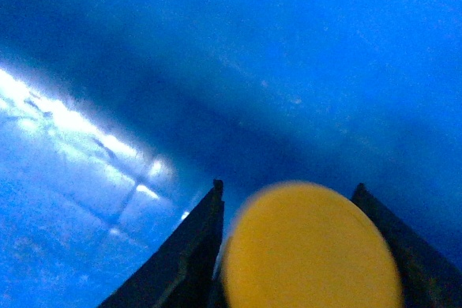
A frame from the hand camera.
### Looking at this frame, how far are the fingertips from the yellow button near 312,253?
~3.5 cm

